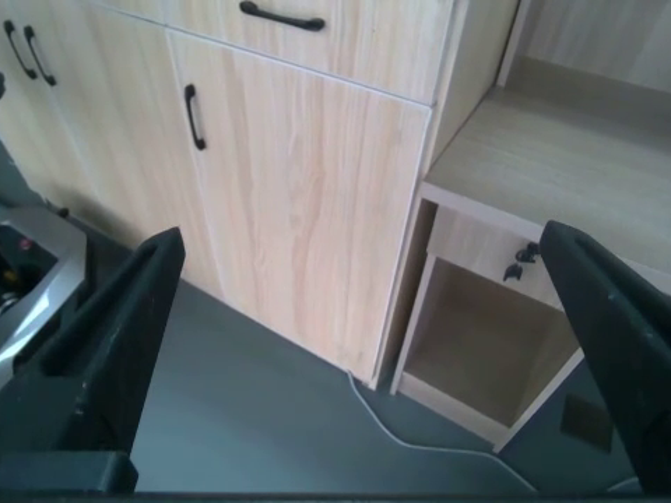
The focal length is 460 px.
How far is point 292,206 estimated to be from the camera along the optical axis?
77.0cm

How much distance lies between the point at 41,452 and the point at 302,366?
1.101 meters

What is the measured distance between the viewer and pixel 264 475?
0.986m

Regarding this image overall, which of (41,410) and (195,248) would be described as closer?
(41,410)

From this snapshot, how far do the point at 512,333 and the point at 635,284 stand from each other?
105.4 centimetres

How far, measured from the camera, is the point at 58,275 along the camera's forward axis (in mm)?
1012

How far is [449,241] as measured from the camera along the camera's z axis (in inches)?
26.27

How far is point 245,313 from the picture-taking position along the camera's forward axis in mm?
1113

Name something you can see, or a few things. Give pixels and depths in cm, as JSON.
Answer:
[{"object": "cabinet doors", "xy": [290, 182], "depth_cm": 73.5}]

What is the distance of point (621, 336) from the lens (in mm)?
96

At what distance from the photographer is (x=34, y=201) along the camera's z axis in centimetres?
139.7

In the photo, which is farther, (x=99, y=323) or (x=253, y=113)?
(x=253, y=113)

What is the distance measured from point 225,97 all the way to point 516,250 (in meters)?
0.467

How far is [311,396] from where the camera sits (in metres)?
1.090

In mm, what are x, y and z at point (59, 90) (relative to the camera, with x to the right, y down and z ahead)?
(-552, -323, 902)

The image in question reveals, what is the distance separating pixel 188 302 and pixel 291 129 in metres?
0.738

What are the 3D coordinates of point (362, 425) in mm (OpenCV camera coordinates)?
(62, 399, 1052)

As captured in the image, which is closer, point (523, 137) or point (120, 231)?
point (523, 137)
